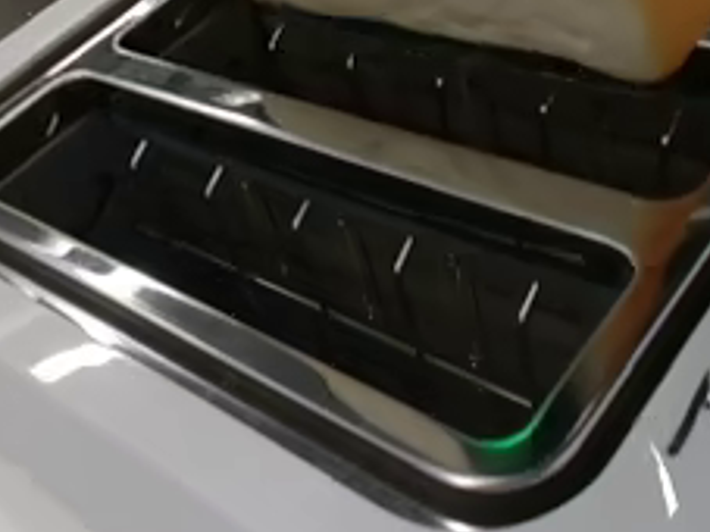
From the camera, how far is the surface at <705, 527>?
108 millimetres
How much distance separates the camera from the surface at <689, 408>?
118 millimetres
How far is the surface at <451, 445> from the surface at <423, 527>?
11 millimetres
Would you say the surface at <423, 527> sits under 50 millimetres away from the camera? True or false?
False
Say the depth of the surface at <283, 489>.
126 millimetres
